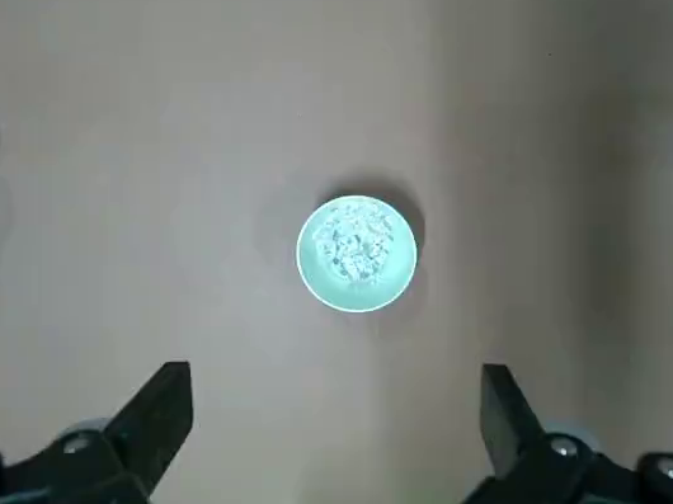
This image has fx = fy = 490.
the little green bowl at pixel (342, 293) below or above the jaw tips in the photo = above
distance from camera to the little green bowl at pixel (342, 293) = 591 millimetres
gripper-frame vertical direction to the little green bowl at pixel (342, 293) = down
